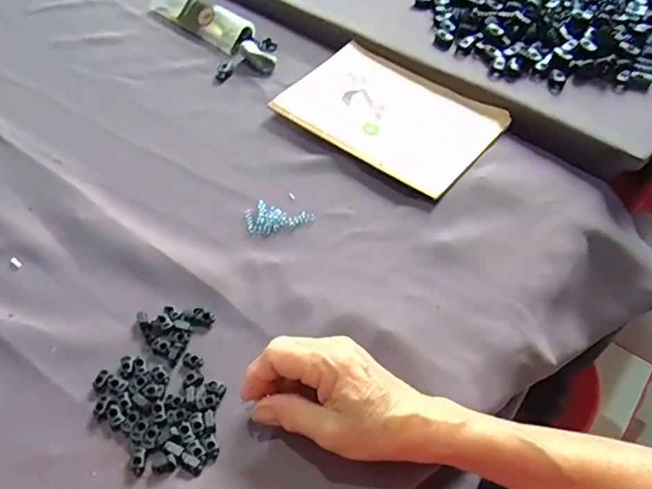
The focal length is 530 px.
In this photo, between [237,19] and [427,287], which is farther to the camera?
[237,19]

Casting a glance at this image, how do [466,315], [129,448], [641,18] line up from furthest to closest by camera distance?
[641,18] → [466,315] → [129,448]

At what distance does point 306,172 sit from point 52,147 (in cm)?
26.4

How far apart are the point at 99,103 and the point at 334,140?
10.49 inches

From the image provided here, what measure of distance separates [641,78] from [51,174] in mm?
604

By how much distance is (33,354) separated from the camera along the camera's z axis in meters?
0.395

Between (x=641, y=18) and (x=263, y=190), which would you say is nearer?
(x=263, y=190)

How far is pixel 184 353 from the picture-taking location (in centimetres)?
39.3

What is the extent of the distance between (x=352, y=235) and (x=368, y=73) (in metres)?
0.223

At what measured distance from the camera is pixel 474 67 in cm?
57.6

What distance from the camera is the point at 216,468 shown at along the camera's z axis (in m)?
0.342

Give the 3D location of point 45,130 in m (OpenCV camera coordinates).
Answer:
(-0.294, -0.120, 0.551)

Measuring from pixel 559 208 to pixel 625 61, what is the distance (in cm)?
20.2

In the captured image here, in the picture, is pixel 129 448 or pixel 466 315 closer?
pixel 129 448

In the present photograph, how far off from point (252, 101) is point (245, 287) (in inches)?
9.57

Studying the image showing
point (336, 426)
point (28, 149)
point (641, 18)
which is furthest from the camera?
point (641, 18)

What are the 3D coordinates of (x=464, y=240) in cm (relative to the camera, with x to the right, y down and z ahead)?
(11.9, -0.4, 45.3)

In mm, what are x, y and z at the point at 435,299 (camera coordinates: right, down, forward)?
(87, 44, 420)

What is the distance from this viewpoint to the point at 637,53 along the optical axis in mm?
557

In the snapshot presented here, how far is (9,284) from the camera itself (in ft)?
1.430

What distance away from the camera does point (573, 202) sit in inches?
19.00

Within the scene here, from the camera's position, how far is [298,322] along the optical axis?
1.349 ft

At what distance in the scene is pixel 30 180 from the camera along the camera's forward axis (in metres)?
0.506
